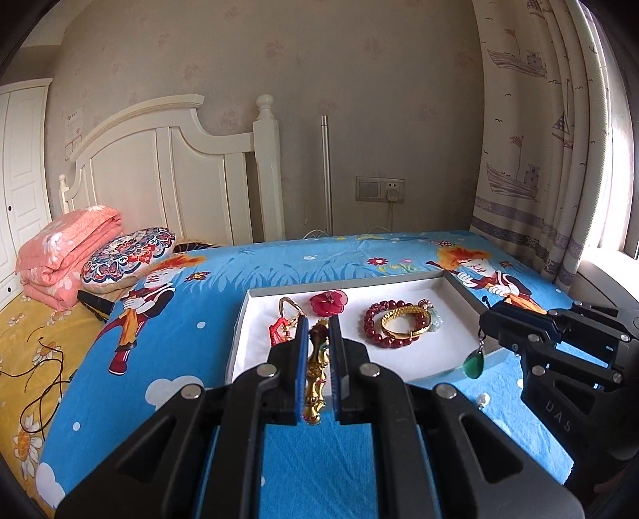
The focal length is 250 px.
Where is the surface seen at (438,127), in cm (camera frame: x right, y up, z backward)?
(42.1, 47.8, -69.9)

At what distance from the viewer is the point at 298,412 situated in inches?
2.37

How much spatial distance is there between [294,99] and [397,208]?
53.2 centimetres

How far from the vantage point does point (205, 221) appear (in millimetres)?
879

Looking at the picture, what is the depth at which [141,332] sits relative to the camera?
26.9cm

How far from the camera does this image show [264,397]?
0.214 feet

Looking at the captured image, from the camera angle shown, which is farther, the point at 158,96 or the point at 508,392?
the point at 158,96

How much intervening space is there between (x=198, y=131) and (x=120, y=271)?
557 mm

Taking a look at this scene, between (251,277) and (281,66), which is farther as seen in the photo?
(281,66)

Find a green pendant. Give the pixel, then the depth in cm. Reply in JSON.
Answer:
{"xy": [474, 362], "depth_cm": 15.5}

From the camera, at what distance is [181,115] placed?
70.2 centimetres

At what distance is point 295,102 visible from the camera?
0.713 m

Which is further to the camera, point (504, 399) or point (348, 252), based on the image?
point (348, 252)

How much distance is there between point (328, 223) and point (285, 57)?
2.080ft

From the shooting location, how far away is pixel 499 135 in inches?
18.06

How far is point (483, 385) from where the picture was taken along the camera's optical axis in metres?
0.184

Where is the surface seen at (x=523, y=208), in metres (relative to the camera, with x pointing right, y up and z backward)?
(0.531, 0.140, -0.464)

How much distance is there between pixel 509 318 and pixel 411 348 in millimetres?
142
